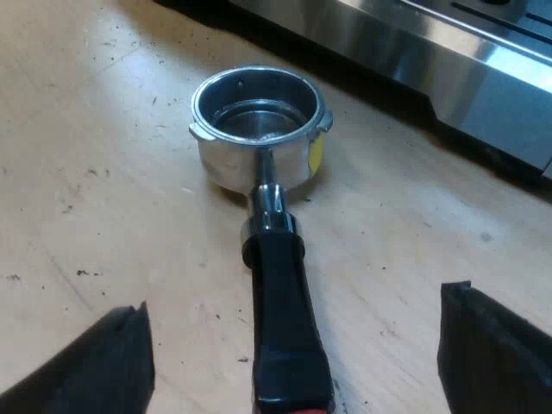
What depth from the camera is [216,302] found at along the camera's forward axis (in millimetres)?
217

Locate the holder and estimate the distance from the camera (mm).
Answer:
(259,130), 257 mm

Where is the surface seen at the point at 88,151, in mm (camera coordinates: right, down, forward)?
(-98, -33, 266)

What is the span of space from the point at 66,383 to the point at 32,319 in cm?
14.9

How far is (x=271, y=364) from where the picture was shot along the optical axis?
17.2 cm

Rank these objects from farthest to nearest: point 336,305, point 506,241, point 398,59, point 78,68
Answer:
point 78,68
point 398,59
point 506,241
point 336,305

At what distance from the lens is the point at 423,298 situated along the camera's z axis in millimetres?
223

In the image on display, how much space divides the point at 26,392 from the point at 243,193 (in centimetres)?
16.7

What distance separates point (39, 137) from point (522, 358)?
25.7 centimetres

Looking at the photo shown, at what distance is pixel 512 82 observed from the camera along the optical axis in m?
0.24

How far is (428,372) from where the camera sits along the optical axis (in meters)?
0.20

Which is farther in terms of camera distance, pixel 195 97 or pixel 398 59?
pixel 398 59

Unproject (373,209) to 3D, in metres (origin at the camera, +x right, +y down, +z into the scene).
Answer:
(0.043, -0.003, 0.252)

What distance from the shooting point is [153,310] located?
0.21m

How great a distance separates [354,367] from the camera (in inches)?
7.97

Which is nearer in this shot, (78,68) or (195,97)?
(195,97)

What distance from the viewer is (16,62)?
30.7 centimetres

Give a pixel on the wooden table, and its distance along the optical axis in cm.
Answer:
[95,172], 25.8 cm

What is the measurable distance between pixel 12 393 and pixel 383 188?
209 millimetres
